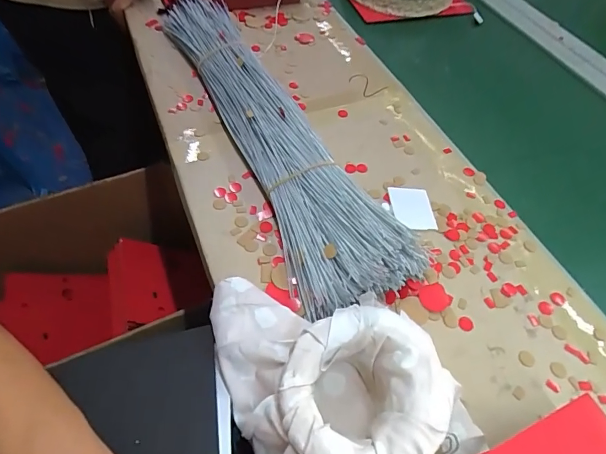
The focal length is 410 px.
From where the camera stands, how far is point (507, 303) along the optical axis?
0.393m

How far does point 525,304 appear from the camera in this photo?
1.287 feet

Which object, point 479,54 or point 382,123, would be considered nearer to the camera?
point 382,123

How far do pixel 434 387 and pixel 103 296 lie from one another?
0.850m

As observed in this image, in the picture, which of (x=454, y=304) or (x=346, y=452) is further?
(x=454, y=304)

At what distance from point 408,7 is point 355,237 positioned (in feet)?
1.621

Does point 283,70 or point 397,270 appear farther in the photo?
point 283,70

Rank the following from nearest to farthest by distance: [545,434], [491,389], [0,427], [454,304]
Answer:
[0,427]
[545,434]
[491,389]
[454,304]

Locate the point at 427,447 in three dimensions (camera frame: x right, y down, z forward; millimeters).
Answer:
(80, 142, 262)

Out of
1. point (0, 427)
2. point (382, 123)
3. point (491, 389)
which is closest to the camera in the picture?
point (0, 427)

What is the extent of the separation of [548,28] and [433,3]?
0.228 m

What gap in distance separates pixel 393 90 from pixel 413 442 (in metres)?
0.443

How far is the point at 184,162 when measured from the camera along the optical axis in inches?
18.56

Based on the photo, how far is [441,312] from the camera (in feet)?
1.243

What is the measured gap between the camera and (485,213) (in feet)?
1.484

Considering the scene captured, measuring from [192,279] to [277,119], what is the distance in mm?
651

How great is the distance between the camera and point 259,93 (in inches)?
19.27

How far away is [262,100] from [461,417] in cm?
38.3

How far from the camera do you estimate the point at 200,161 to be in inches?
18.64

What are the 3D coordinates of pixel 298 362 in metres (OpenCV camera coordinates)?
(-0.003, 0.096, 0.289)

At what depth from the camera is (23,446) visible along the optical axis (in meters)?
0.247

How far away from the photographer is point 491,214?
0.452m

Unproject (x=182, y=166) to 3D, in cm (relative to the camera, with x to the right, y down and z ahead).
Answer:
(-13.7, -6.9, 46.6)
